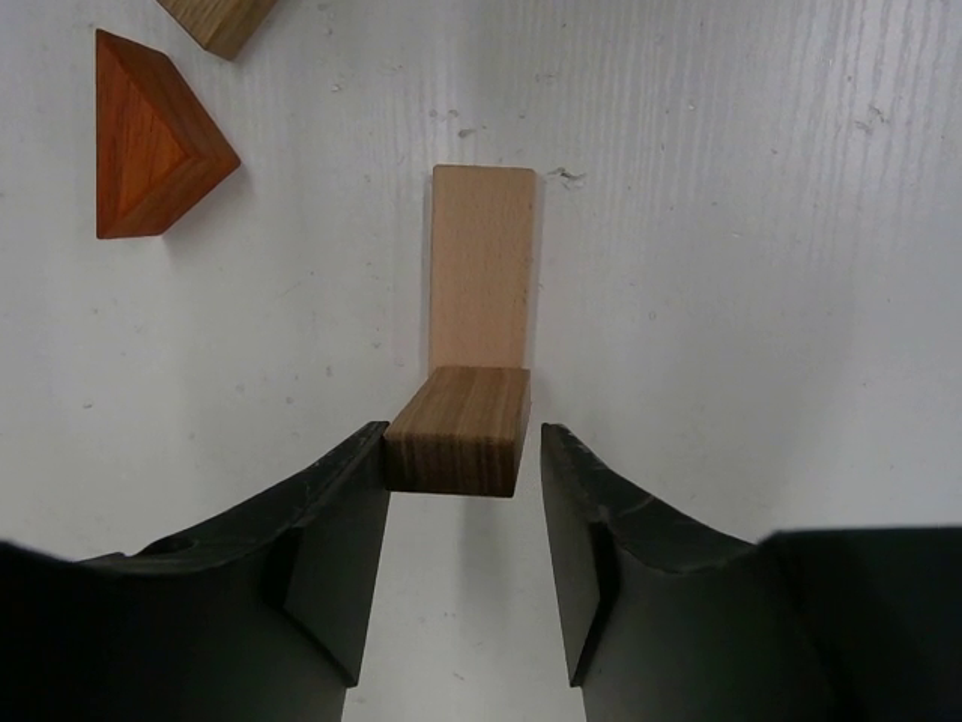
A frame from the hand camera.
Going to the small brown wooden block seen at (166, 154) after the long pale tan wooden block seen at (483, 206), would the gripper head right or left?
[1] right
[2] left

[2] left

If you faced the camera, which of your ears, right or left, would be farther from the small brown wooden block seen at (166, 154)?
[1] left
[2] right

[1] left

